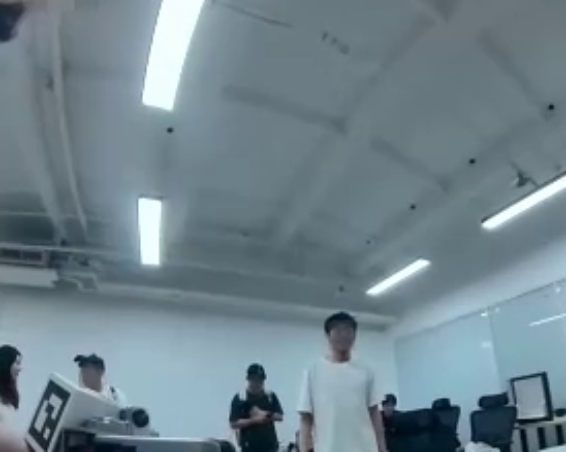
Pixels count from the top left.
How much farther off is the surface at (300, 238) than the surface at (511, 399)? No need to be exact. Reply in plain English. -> 3.1 m farther.
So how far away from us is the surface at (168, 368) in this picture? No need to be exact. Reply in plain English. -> 4.1 m, roughly.
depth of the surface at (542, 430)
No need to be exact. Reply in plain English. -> About 1.7 m from the camera.
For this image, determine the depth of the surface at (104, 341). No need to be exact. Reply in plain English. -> 4.1 m, roughly.
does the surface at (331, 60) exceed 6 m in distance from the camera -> nope
